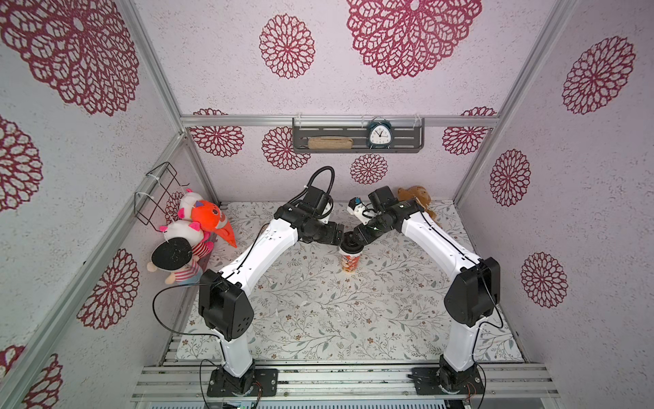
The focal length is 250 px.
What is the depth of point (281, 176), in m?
1.170
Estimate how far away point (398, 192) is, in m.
1.150
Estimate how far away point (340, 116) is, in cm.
94.6
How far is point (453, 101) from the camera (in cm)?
91.3
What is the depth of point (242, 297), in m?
0.456
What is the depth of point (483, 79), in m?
0.859
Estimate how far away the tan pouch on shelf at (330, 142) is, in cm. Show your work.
Physical size: about 16.7 cm
Edge pixels: (307, 142), (353, 142)
Size in the image = 353 - 307 = 46 px
Distance = focal length * physical size / size in the image = 250 * 16.7 / 46 = 90.8 cm
